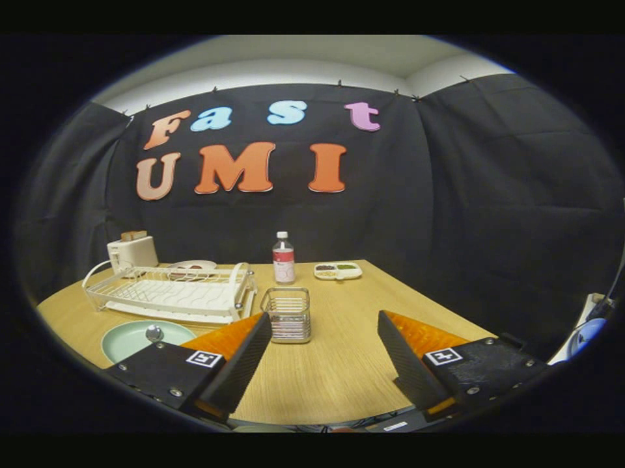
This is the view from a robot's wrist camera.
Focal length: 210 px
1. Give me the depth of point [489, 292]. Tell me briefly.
Point [489, 292] is at a depth of 57.6 centimetres.
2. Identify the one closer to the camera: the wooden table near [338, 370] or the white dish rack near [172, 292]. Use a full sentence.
Comparing the wooden table near [338, 370] and the white dish rack near [172, 292], the smaller distance from the camera belongs to the wooden table.
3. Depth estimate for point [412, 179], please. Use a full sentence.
In this image, the depth of point [412, 179] is roughly 85.6 centimetres.
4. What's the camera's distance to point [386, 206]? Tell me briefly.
The camera's distance to point [386, 206] comes out to 88.9 centimetres.
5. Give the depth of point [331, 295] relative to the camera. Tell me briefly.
The depth at point [331, 295] is 51.0 centimetres.
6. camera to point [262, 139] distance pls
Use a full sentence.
From the viewpoint of this photo, point [262, 139] is 81.7 centimetres away.
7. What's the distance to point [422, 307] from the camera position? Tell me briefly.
From the lens, point [422, 307] is about 39.0 centimetres away.
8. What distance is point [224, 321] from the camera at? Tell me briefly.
The z-distance from the camera to point [224, 321] is 33.2 centimetres.
